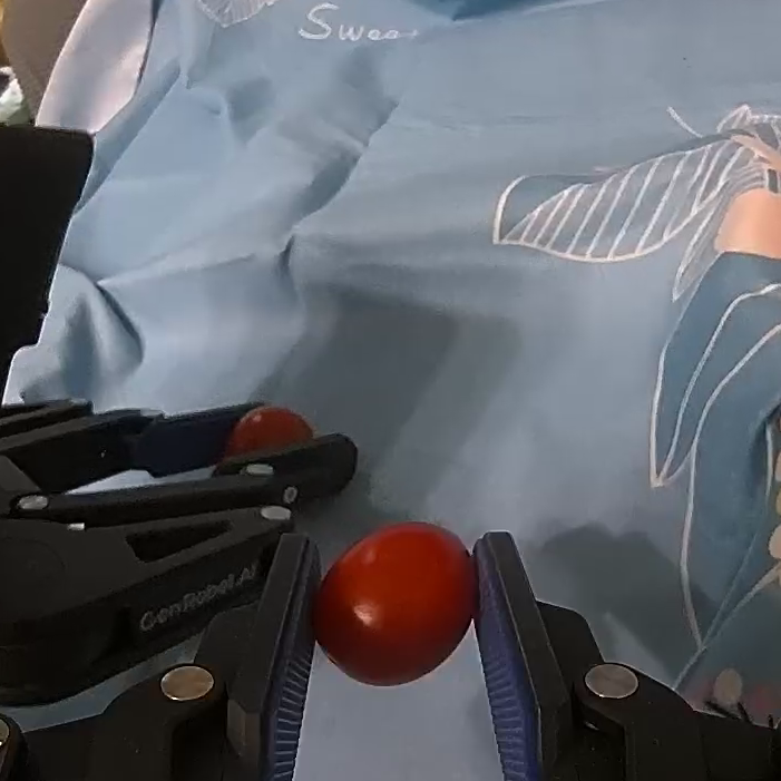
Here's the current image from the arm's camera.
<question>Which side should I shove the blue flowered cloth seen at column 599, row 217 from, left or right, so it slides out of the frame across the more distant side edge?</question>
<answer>Right</answer>
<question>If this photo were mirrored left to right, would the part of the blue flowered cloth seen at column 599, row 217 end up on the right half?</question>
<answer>No</answer>
